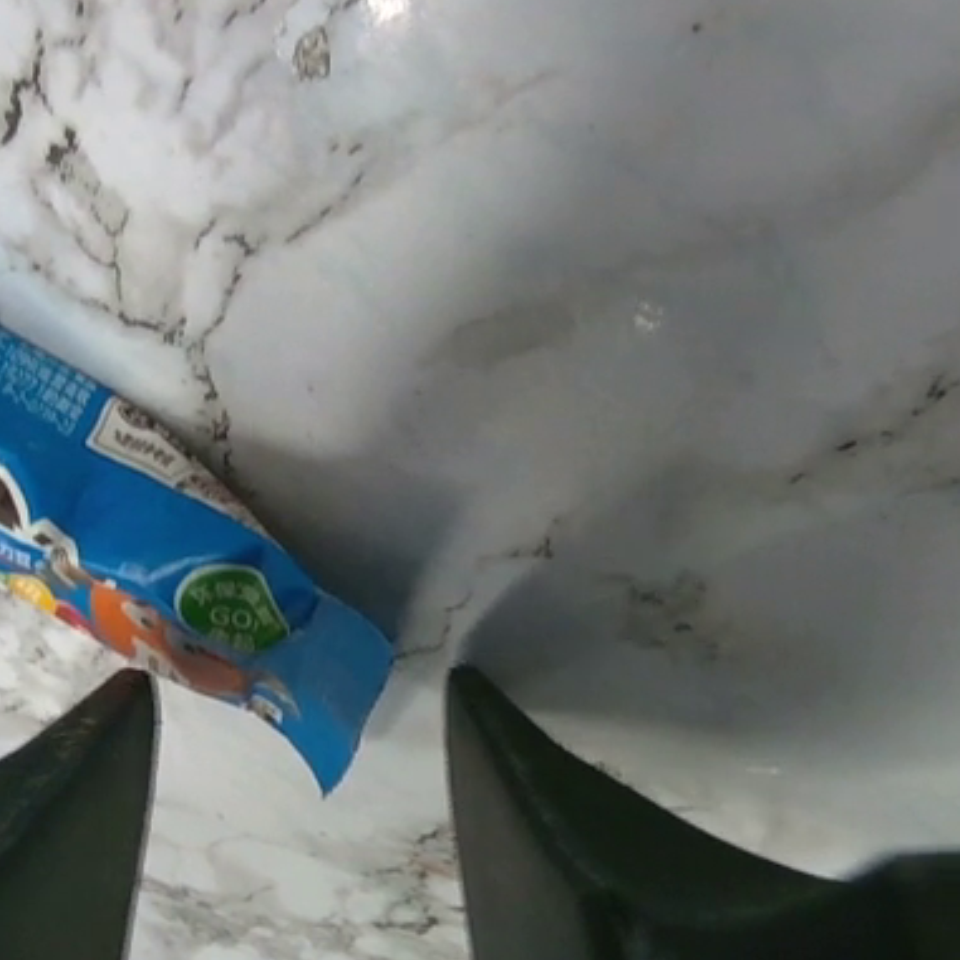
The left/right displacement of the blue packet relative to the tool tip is 0.037 m to the left.
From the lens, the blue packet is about 0.132 m away.
